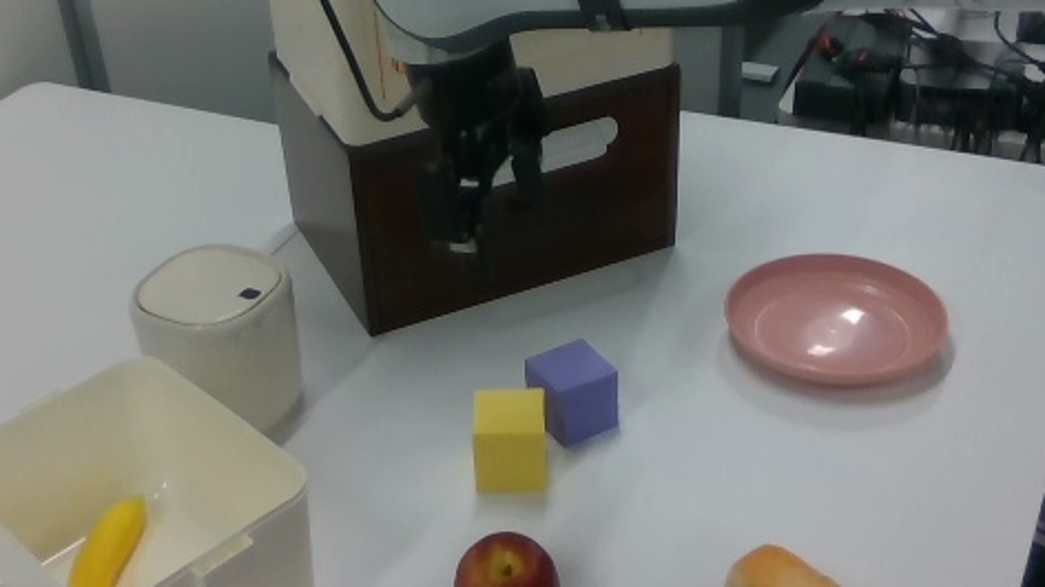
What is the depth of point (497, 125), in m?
0.948
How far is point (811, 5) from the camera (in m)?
0.656
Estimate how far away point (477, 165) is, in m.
0.932
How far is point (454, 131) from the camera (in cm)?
91.1
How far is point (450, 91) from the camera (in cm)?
89.3
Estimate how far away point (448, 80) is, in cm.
88.8
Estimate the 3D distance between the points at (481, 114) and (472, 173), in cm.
5.1
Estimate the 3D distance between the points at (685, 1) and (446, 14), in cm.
13.0
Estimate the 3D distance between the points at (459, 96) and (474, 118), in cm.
2.0
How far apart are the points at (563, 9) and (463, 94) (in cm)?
19.9
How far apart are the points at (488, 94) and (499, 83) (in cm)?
1.1
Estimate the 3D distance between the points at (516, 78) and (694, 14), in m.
0.254
